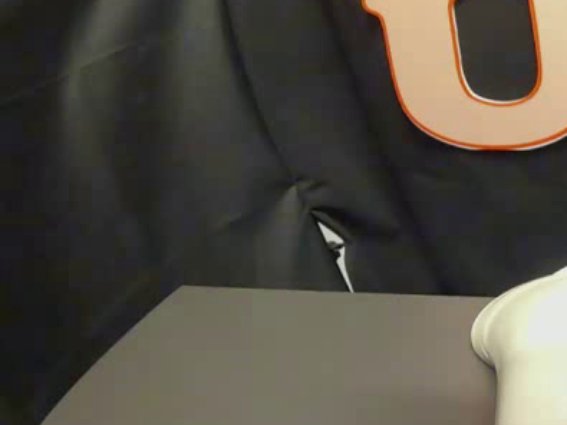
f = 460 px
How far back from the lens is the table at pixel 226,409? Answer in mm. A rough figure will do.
Around 211 mm
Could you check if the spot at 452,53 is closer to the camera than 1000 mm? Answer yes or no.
Yes
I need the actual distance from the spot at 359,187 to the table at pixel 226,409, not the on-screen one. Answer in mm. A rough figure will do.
Around 652 mm
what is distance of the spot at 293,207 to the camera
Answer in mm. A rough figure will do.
Around 888 mm
